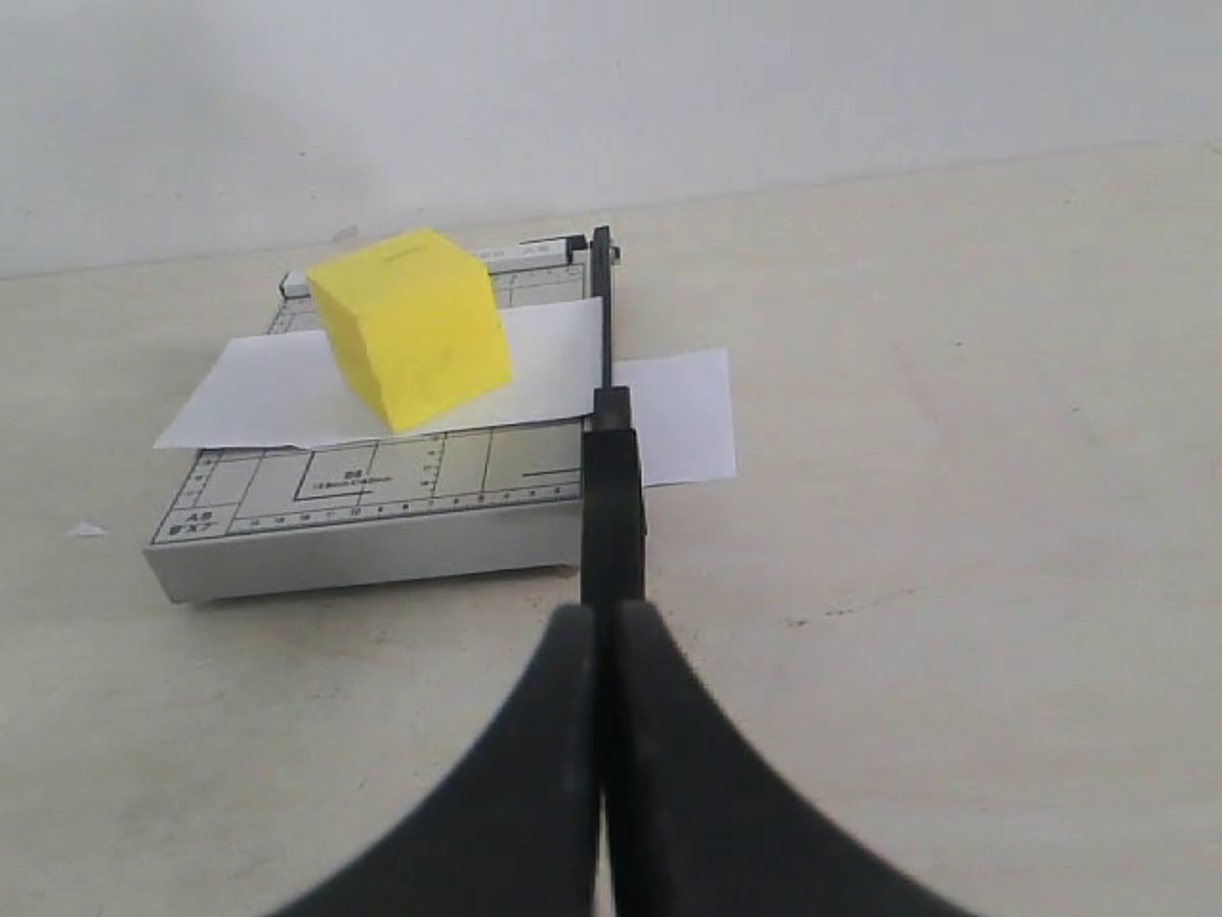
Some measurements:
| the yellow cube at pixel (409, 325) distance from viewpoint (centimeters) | 39 |
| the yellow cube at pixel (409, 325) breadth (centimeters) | 8 |
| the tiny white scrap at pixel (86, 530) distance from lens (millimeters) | 447 |
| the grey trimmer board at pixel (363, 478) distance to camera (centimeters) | 39 |
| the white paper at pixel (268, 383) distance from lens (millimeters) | 460 |
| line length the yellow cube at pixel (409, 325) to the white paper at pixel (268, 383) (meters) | 0.11 |
